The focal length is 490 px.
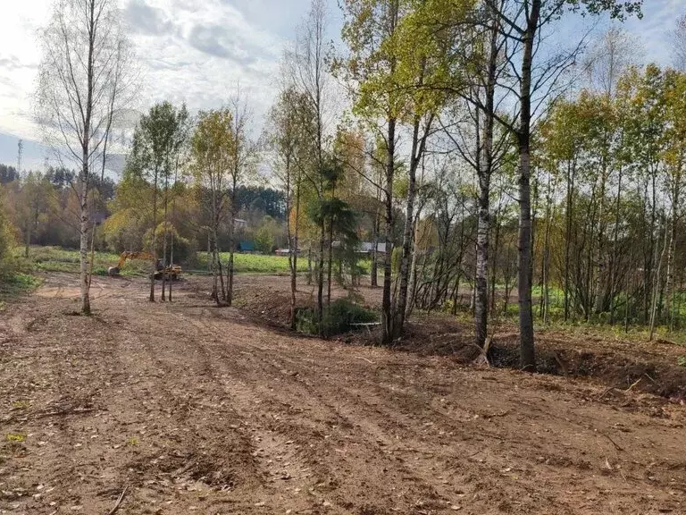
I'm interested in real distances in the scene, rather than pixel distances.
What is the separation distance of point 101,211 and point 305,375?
75105 mm

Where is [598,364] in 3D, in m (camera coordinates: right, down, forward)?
(5.07, 2.12, 9.77)

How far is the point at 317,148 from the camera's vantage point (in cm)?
1896

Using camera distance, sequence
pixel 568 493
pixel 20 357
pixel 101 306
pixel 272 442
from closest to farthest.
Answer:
pixel 568 493
pixel 272 442
pixel 20 357
pixel 101 306

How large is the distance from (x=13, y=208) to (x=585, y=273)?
1982 inches

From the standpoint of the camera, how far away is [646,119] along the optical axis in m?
18.8

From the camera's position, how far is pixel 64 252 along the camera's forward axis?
5613 centimetres

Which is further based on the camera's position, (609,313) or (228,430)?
(609,313)

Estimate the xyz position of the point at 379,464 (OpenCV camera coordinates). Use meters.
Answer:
(0.37, 2.15, 5.09)

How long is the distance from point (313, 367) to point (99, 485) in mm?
5808

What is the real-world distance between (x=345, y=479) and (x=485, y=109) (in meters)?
7.81

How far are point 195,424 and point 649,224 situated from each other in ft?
82.9

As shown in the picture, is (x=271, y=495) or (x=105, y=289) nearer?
(x=271, y=495)

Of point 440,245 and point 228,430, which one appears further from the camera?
point 440,245

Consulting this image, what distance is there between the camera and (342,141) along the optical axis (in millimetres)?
17063

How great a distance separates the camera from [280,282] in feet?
138

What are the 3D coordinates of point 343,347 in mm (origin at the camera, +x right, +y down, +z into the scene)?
(9, 2636, 14407)

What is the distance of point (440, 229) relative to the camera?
26337 mm

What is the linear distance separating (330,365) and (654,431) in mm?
6035

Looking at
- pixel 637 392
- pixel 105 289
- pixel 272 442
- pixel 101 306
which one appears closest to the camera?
pixel 272 442

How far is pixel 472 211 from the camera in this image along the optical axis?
25223 mm

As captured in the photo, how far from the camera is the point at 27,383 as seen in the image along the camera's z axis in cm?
807

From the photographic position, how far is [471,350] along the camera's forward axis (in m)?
11.9
